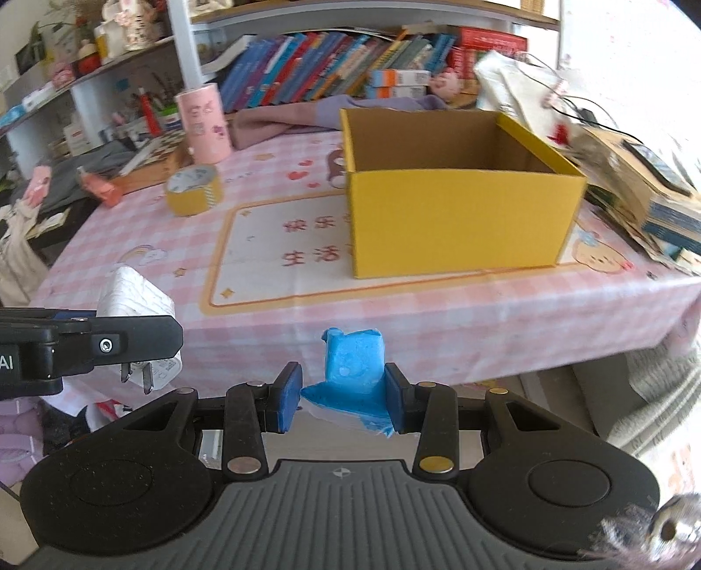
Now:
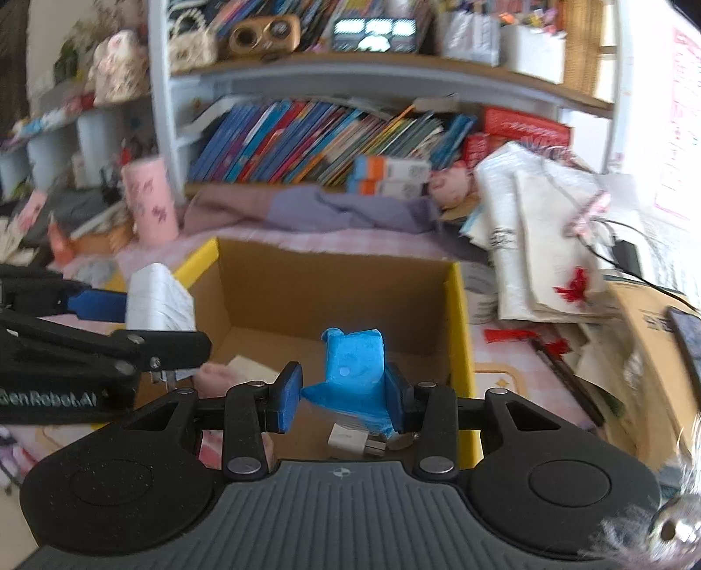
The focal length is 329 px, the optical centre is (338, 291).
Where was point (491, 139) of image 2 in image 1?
[466, 51]
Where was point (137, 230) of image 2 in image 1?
[194, 151]
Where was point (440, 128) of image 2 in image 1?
[429, 45]
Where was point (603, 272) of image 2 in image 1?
[577, 124]
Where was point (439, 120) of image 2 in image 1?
[427, 39]
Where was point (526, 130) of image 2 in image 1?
[494, 42]
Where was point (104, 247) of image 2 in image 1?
[158, 175]
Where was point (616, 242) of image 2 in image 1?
[579, 110]
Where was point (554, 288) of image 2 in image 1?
[547, 137]
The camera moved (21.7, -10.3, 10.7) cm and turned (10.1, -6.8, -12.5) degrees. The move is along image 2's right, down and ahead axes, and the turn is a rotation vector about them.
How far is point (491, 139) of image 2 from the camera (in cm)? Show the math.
In image 1: (466, 51)
Lens distortion: too large to triangulate
Estimated depth ≈ 56.4 cm
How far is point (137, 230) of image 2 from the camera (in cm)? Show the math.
In image 1: (194, 151)
Lens distortion: too large to triangulate
Estimated depth ≈ 51.6 cm
